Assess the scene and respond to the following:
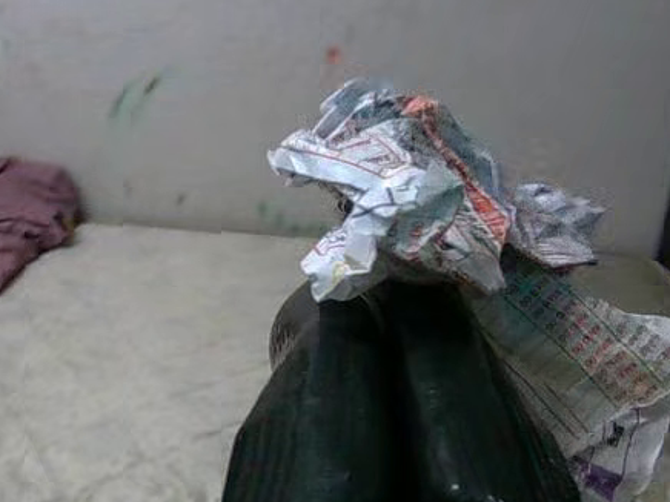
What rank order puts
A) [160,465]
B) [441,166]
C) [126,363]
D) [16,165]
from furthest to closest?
1. [16,165]
2. [126,363]
3. [160,465]
4. [441,166]

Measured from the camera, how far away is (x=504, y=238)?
0.085 meters

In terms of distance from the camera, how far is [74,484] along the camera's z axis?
2.140ft

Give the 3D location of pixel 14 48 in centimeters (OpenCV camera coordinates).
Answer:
(-64.1, -40.6, 122.7)

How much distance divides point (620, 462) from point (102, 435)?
72.4 cm

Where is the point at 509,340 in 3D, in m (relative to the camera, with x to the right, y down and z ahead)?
(0.029, 0.015, 0.105)

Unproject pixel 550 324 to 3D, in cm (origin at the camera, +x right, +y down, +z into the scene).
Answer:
(3.6, 1.2, 10.3)

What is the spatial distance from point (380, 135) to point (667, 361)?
0.059 meters

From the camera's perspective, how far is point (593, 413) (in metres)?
0.102

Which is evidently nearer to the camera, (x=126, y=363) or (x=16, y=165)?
(x=126, y=363)

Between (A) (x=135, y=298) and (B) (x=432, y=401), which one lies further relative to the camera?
(A) (x=135, y=298)

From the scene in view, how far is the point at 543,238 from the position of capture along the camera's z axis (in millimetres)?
99

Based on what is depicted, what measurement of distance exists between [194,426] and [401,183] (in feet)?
2.371

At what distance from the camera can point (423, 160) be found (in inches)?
3.43

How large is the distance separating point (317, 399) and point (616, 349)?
2.44 inches

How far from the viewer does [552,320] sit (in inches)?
4.06

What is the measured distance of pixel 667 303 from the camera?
42.82 inches

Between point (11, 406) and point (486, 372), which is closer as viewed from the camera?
point (486, 372)

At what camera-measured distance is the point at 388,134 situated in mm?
90

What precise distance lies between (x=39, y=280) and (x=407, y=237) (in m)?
1.119

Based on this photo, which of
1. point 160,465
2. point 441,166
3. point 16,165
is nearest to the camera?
point 441,166

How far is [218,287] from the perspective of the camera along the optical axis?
1.070m

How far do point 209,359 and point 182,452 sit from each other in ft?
0.612
